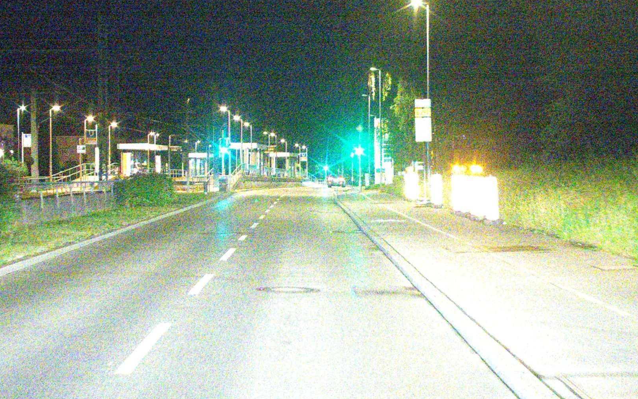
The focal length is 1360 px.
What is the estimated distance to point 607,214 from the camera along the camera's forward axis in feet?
84.0

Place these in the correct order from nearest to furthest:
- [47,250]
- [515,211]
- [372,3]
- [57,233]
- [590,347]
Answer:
[590,347] < [47,250] < [57,233] < [515,211] < [372,3]

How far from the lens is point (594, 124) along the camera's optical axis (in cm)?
4703

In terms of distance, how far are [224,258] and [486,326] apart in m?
10.3

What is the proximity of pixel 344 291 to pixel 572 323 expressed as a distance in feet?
15.8

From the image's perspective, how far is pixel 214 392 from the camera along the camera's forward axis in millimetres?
9165

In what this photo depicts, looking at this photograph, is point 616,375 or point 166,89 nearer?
point 616,375

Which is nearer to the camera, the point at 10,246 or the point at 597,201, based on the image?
the point at 10,246

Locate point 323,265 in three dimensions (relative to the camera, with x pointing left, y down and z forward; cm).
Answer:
(-7, 100, 2074)

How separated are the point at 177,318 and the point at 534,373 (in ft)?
16.1

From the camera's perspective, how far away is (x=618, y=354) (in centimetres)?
1041

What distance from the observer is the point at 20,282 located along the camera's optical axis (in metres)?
17.2

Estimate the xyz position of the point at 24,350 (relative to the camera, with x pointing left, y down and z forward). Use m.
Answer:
(2.40, 1.23, 11.08)

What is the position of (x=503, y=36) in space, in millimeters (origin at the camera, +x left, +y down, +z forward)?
(-9772, -8547, 71697)

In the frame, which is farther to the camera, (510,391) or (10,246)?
(10,246)

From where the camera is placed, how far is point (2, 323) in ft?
42.6

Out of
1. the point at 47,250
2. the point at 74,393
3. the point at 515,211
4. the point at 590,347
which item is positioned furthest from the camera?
the point at 515,211

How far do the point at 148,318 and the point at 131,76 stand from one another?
30356mm

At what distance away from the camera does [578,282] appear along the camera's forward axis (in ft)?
55.4

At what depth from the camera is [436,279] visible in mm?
17496

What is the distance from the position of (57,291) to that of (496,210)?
1813cm

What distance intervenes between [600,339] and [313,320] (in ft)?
10.6

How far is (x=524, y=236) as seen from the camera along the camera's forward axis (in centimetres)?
2694
